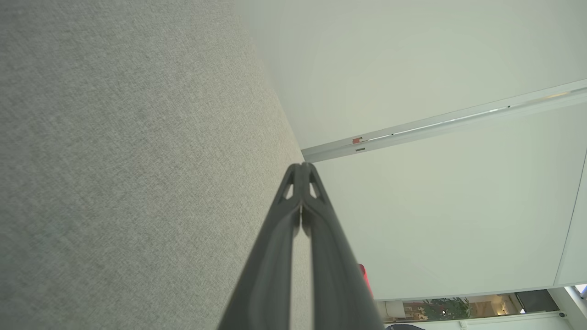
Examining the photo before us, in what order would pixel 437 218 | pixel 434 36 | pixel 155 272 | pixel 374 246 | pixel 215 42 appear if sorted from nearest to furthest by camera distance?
1. pixel 155 272
2. pixel 215 42
3. pixel 434 36
4. pixel 437 218
5. pixel 374 246

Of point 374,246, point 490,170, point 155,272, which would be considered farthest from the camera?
point 374,246

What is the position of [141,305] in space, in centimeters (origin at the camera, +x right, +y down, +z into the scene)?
(-10.3, 10.0, 14.7)

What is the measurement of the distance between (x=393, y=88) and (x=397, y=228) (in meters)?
0.594

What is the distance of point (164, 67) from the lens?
0.639 ft

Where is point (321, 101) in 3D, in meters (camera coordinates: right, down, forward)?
(0.097, -0.191, 0.761)

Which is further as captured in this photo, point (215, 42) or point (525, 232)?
point (525, 232)

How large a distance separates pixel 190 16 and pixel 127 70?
123 mm

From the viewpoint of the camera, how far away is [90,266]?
0.413ft

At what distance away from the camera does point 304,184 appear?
0.289 feet

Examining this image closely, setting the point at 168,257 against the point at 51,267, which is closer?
the point at 51,267

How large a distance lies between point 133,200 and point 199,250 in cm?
7.2

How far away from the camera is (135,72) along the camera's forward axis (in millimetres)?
169

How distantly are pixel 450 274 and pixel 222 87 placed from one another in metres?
1.255

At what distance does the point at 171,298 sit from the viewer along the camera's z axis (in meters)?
0.165

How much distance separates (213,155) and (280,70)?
1.904 ft

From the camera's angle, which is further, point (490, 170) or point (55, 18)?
point (490, 170)

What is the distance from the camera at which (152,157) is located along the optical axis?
0.554ft

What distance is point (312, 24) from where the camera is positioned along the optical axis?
0.651 m

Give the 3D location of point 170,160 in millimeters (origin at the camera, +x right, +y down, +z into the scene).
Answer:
(-100, 2, 182)

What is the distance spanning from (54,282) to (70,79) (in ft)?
0.382

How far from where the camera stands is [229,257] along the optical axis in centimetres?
22.2

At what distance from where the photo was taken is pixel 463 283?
999 millimetres
